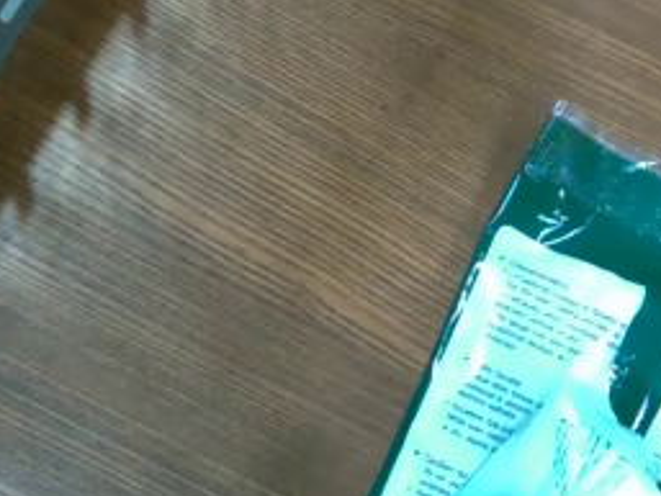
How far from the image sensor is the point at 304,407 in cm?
28.0

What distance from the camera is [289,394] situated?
280mm

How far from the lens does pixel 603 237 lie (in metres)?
0.28

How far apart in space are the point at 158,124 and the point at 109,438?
0.10 metres

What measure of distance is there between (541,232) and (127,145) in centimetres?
14.1

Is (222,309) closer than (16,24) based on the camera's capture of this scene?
No

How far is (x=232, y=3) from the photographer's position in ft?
0.92

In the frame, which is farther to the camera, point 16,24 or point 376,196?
point 376,196

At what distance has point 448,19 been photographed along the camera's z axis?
0.29 m

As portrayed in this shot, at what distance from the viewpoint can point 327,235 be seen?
0.28 meters

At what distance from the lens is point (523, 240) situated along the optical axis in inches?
10.90

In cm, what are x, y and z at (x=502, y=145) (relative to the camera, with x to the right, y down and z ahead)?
(5.9, -3.6, 28.7)

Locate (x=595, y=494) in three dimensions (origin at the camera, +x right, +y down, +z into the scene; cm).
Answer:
(7.2, 6.7, 23.7)

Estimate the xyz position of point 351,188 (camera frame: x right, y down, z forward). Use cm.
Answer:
(0.7, -2.1, 28.3)

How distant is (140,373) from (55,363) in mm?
28

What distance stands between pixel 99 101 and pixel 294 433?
12.8 cm

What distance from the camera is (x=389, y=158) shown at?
11.18 inches

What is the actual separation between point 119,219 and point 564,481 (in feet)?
0.52

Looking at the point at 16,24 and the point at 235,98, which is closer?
the point at 16,24

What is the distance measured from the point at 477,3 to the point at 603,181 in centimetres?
7.5

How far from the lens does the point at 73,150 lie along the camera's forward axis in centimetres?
27.7
